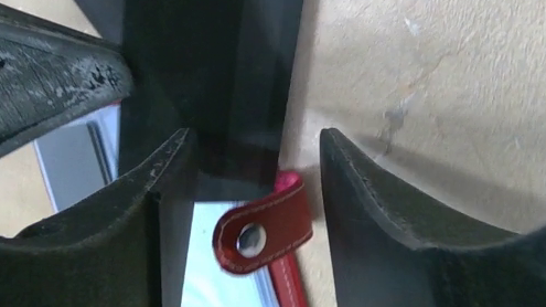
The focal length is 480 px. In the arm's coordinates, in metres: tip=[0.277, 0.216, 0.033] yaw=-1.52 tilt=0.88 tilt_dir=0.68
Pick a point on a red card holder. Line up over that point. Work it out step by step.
Red card holder: pixel (278, 212)
Going straight down, the gripper lands at: (280, 127)
Offset right in the image ~ 0.007 m
Offset up in the image ~ -0.024 m
Image right, in the arm's axes = (cos(yaw), sin(yaw)) = (cos(-1.52), sin(-1.52)) = (0.051, -0.999)
Image up, in the arm's axes = (-sin(yaw), cos(yaw)) = (0.999, 0.051)
Move = offset right * image right + offset up * image up = 0.007 * (0.051, -0.999) + (-0.024) * (0.999, 0.051) = (-0.024, -0.008) m
Target = tip + move = (0.277, 0.216) + (-0.024, -0.008) = (0.253, 0.208) m
Length of the move = sqrt((-0.024)**2 + (-0.008)**2) = 0.025 m
Lined up before the move (within 0.02 m)? 0.025 >= 0.02, so no
